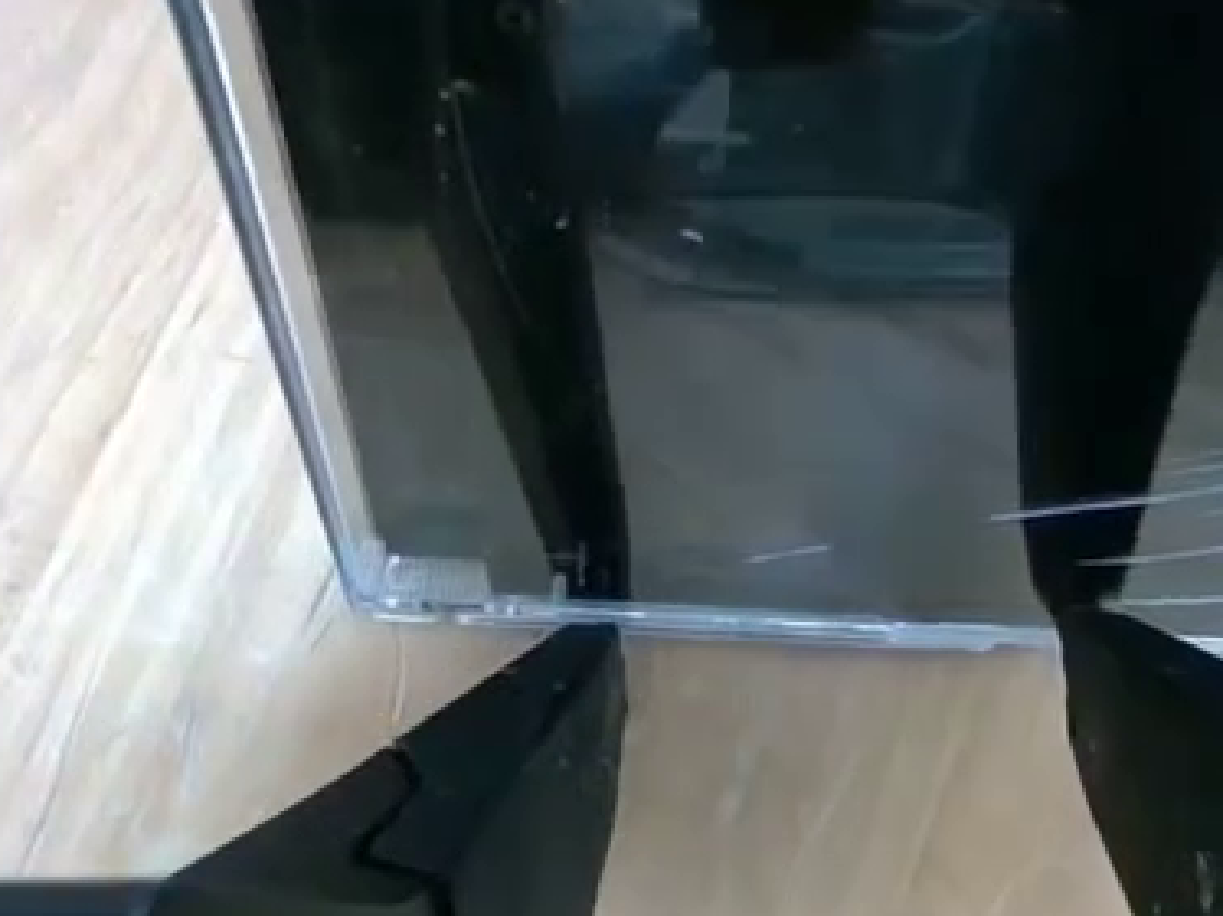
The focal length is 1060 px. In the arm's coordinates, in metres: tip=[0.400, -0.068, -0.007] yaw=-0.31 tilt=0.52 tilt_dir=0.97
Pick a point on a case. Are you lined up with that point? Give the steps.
Case: pixel (878, 217)
Going straight down, the gripper lands at: (836, 640)
Gap right in the picture ≈ -0.009 m (measured in the arm's xy plane; from this camera angle, the point appears right of the landing spot)
Gap up in the picture ≈ 0.027 m
Picture right, in the arm's axes = (cos(yaw), sin(yaw)) = (cos(-0.31), sin(-0.31)) = (0.952, -0.305)
Picture up, in the arm's axes = (-sin(yaw), cos(yaw)) = (0.305, 0.952)
Move = gap right * picture right + gap up * picture up = -0.009 * (0.952, -0.305) + 0.027 * (0.305, 0.952) = (0.000, 0.028) m
Goal = tip + move = (0.400, -0.068) + (0.000, 0.028) = (0.400, -0.040) m
Distance to move = sqrt(0.000^2 + 0.028^2) = 0.028 m
Lined up (within 0.02 m)? 0.028 >= 0.02, so no
